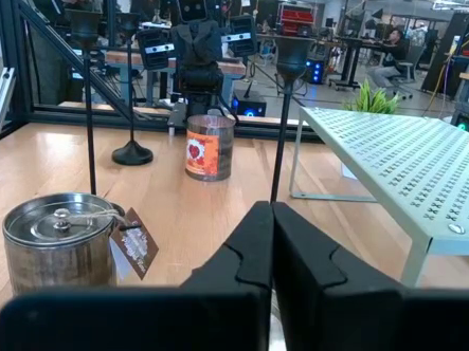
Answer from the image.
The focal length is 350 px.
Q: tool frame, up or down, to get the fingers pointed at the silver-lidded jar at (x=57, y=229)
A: down
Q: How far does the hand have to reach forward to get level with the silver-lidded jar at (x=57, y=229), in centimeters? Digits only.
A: 12.1
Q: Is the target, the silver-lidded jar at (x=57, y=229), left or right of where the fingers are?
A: left
